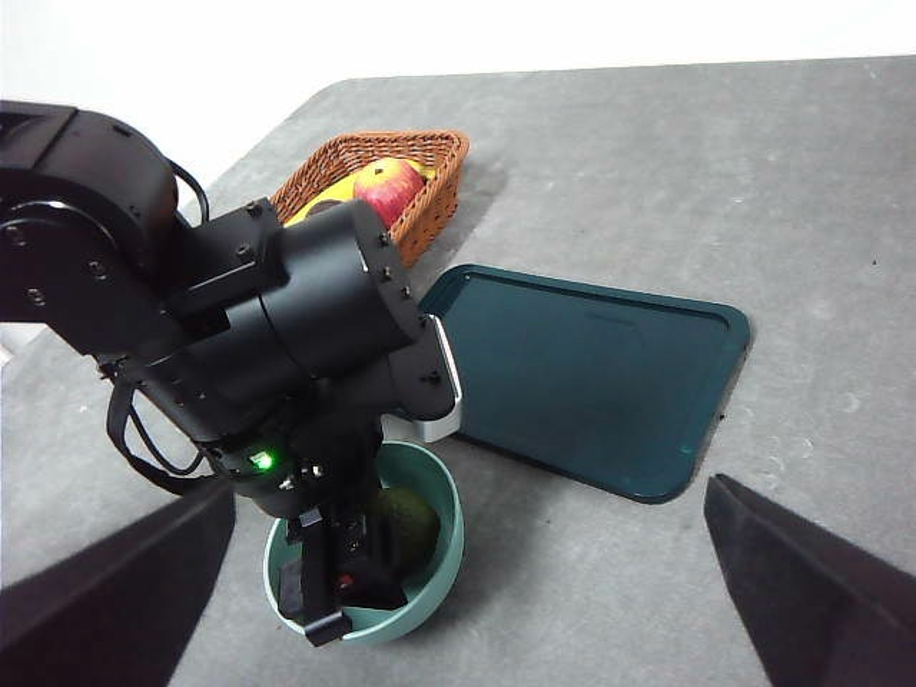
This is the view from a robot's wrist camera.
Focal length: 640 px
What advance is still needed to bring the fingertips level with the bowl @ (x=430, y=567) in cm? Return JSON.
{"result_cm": 19.8}
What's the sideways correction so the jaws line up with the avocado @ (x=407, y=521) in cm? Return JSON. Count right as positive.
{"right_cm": -3.5}
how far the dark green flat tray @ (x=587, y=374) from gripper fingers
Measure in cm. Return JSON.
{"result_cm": 34.8}
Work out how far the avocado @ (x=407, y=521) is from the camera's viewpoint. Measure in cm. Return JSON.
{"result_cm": 36.0}
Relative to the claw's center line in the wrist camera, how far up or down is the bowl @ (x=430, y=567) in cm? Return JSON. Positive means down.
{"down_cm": 18.6}
